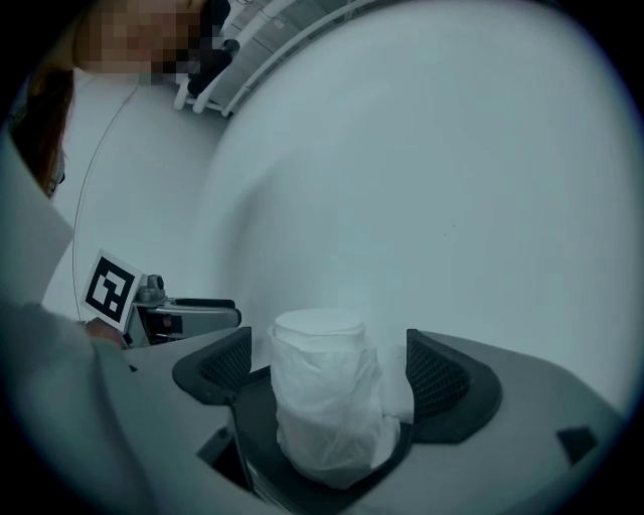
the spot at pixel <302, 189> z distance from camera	21 cm
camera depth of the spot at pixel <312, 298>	18 cm
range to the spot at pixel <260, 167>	31 cm
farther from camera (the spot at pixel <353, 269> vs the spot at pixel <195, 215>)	the spot at pixel <195, 215>
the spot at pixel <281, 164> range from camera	26 cm
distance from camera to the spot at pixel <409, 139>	13 cm
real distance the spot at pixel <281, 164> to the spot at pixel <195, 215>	88 cm
